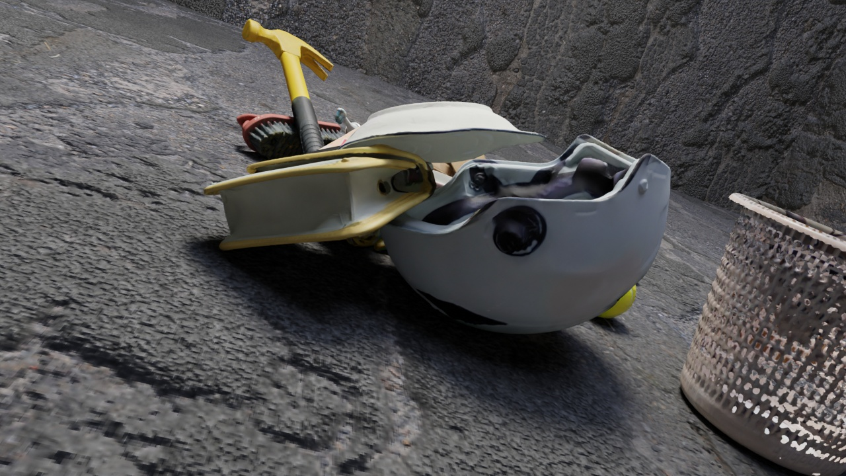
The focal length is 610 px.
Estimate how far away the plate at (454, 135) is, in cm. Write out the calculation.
Opposite edges: (342, 147), (543, 135)
True span across the view ≈ 17.8 cm
Span in the image = √((543 - 342)² + (147 - 135)²) = 201 px
Depth = focal length · true span / span in the image = 610 · 17.8 / 201 = 54.0 cm
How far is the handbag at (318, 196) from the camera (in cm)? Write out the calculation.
Opposite edges: (225, 211), (434, 180)
True span across the view ≈ 18.2 cm
Span in the image = √((434 - 225)² + (211 - 180)²) = 211 px
Depth = focal length · true span / span in the image = 610 · 18.2 / 211 = 52.6 cm
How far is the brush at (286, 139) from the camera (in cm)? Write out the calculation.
Opposite edges: (242, 134), (342, 134)
True span across the view ≈ 13.8 cm
Span in the image = 342 - 242 = 100 px
Depth = focal length · true span / span in the image = 610 · 13.8 / 100 = 84.2 cm
